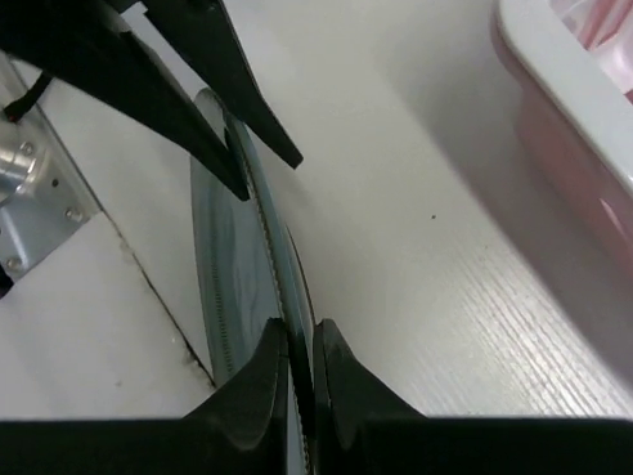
Please tell me the depth of the rack @ [613, 108] as seen from the camera. Use centimetres.
16.4
Between point [182, 112] and point [471, 90], what's closest to the camera?
point [182, 112]
Please tell me the depth of point [472, 81] as seen from the camera. Use centimetres.
32.1
Which of these two is further from the camera: point [535, 224], point [82, 343]?
point [82, 343]
Depth estimate for point [512, 388], please. Use centimetres.
29.5
What's the distance to point [165, 411] from the camera position? Use centimetres.
33.7
what is distance between point [165, 411] and the rack @ [613, 108]
Use centimetres.
30.7
